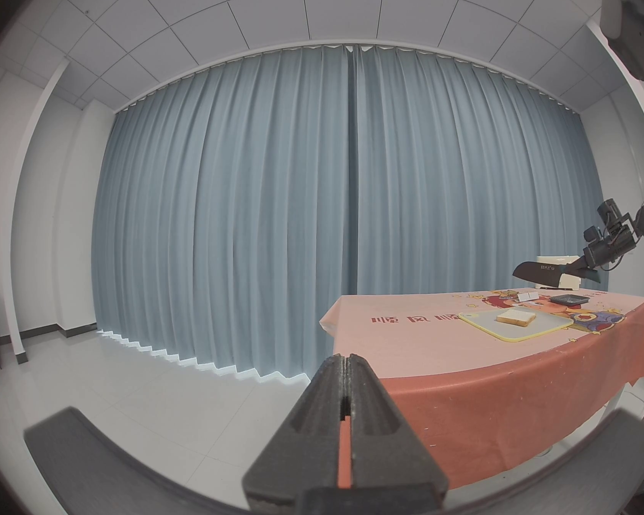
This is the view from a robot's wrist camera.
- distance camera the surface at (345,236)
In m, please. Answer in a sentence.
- Along the camera's viewing axis, the surface at (345,236) is 1.26 m out.
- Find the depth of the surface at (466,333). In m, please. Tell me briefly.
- The surface at (466,333) is at a depth of 0.33 m.
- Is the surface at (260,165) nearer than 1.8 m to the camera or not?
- yes
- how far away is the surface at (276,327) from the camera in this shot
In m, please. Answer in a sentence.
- Measured from the camera, the surface at (276,327) is 1.39 m away.
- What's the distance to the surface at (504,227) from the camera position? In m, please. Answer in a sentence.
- The distance between the camera and the surface at (504,227) comes out to 1.16 m.
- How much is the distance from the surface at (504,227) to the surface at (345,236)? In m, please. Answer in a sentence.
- Taking depth into account, the surface at (504,227) and the surface at (345,236) are 1.26 m apart.
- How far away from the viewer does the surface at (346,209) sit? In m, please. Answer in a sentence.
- The z-distance from the camera to the surface at (346,209) is 1.26 m.
